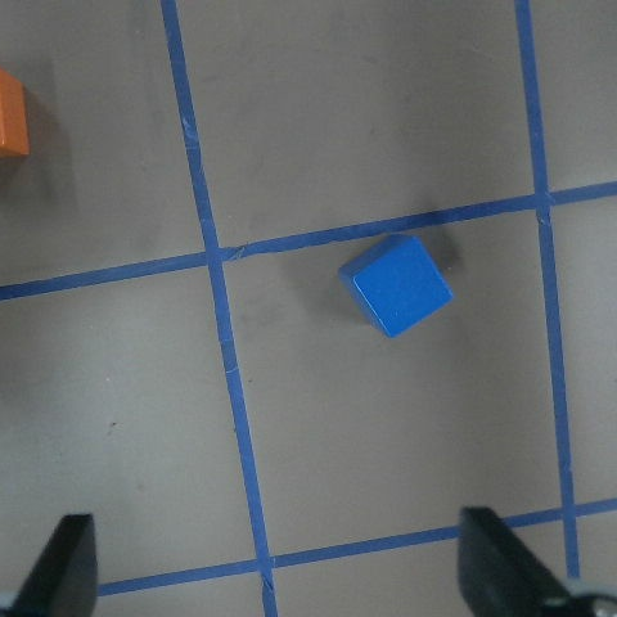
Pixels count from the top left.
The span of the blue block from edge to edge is five centimetres.
